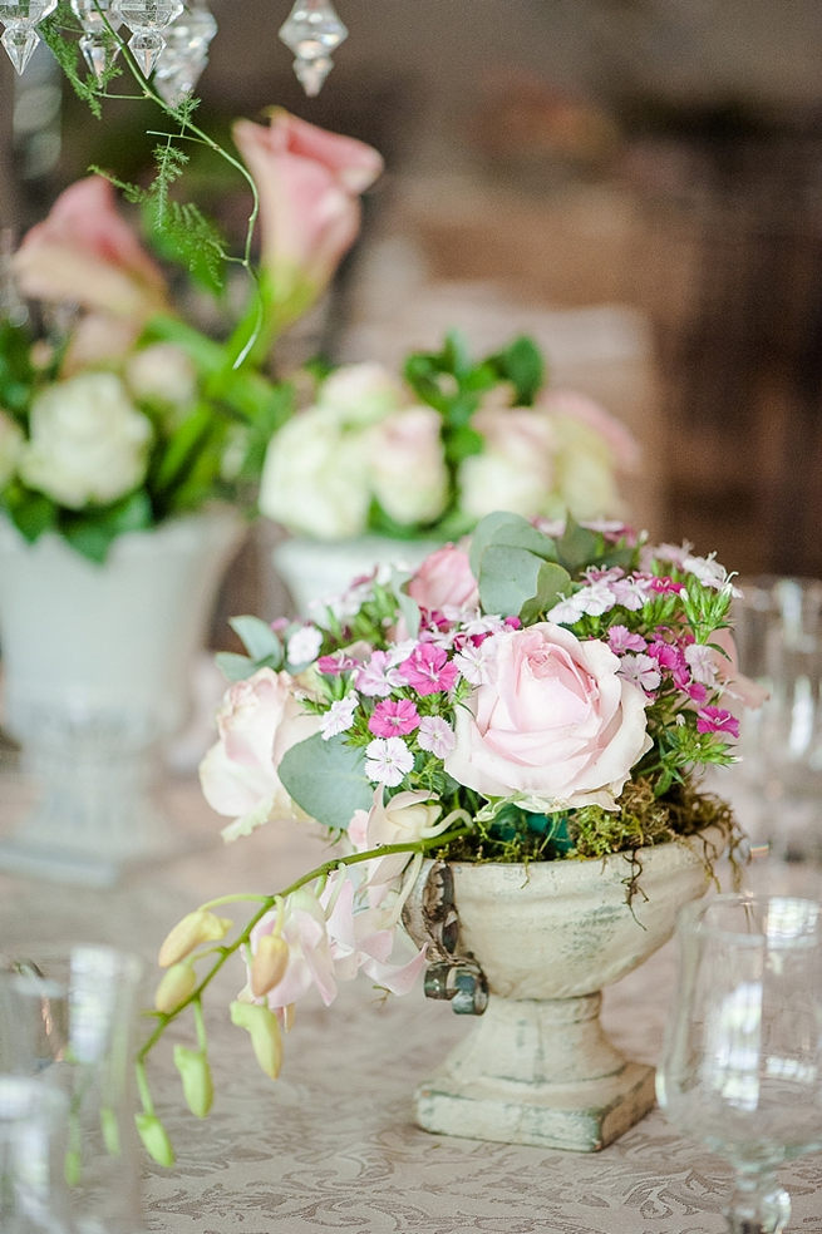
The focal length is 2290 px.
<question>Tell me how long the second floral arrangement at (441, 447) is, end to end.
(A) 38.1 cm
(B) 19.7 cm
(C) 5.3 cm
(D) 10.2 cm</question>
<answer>B</answer>
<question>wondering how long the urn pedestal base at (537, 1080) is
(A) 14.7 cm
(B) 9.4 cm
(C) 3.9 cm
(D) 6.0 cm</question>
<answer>B</answer>
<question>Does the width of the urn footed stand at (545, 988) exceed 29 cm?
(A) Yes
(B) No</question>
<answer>B</answer>
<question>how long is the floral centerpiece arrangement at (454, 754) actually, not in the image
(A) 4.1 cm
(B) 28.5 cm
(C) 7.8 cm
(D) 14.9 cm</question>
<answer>B</answer>
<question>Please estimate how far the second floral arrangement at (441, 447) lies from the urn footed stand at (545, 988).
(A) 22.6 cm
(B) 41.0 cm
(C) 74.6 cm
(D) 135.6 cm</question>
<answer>B</answer>
